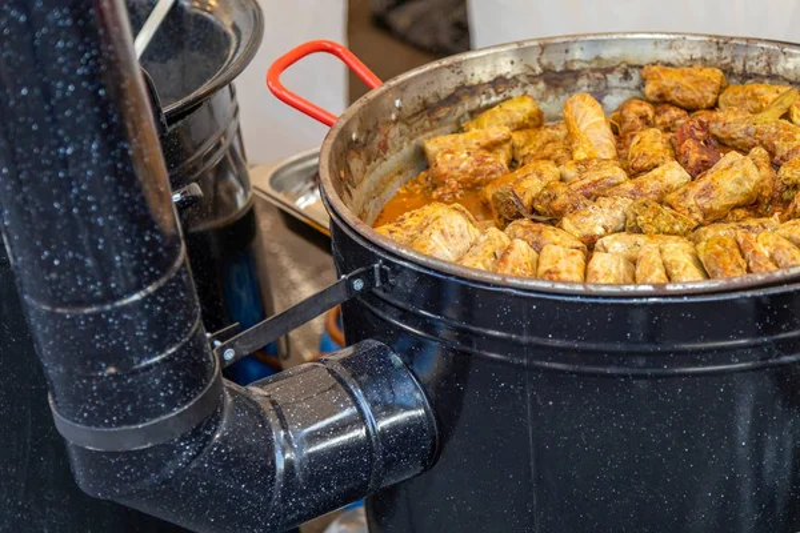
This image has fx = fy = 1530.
Measure the width of the red pot handle seen at (x=303, y=53) from the image. (Unit: m) A rough figure will do. -> Around 0.1 metres, I'd say.
Please report the distance between the lens and the stuffed cabbage roll seen at (x=718, y=189). (Unit: m) A rough figure will do. -> The stuffed cabbage roll seen at (x=718, y=189) sits about 1.5 metres away.
What does the stuffed cabbage roll seen at (x=718, y=189) measure lengthwise in m? A rough figure will do. -> Around 0.1 metres, longest side.
Say which is nearer to the lens: the metal bracket seen at (x=303, y=312) or the red pot handle seen at (x=303, y=53). -> The metal bracket is in front.
check: width of the stuffed cabbage roll seen at (x=718, y=189) < 0.08 metres? -> Yep.
Compared to 0.03 metres, is the metal bracket seen at (x=303, y=312) wider? -> Nope.
